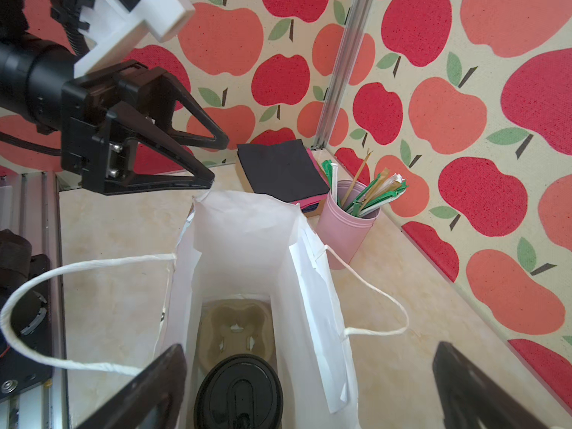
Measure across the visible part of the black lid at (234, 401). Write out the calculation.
Real size ≈ 8.6 cm
Edges: (195, 401), (282, 401)
Apparent size = 282 - 195 = 87 px
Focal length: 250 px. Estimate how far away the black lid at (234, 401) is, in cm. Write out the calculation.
Distance = focal length × real size / apparent size = 250 × 8.6 / 87 = 24.7 cm
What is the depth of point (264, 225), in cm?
29.6
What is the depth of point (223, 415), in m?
0.239
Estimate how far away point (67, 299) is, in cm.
40.0
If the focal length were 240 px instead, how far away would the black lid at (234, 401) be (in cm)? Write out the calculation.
Distance = focal length × real size / apparent size = 240 × 8.6 / 87 = 23.7 cm
